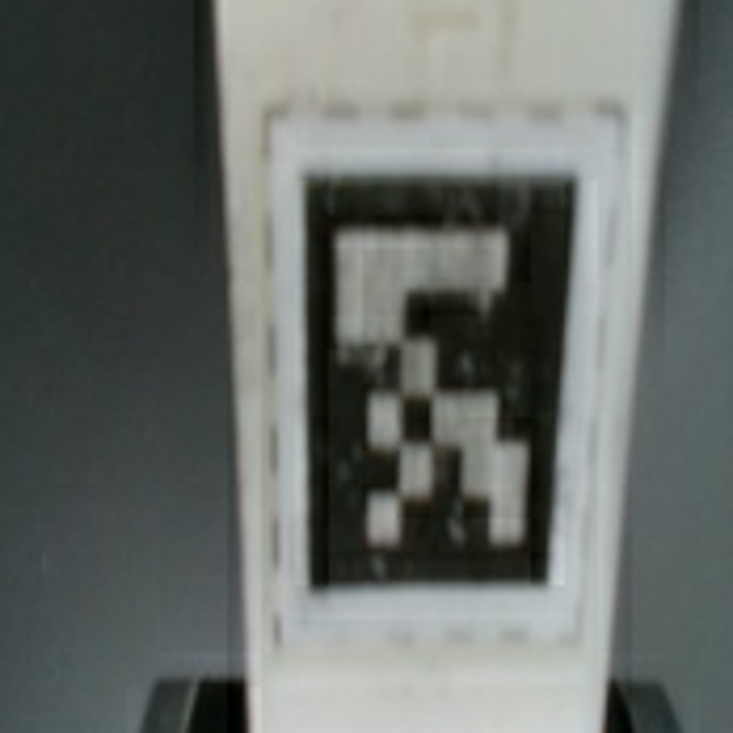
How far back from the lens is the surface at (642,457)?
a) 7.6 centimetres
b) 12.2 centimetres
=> b
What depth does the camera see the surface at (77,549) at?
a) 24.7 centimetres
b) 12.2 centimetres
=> b
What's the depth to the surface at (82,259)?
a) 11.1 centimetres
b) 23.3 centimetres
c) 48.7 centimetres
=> a
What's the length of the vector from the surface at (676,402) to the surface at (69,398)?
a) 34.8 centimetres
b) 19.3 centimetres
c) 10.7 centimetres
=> c
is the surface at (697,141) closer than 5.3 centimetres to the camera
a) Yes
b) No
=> b
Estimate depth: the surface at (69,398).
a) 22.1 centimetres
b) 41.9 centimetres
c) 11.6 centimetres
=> c
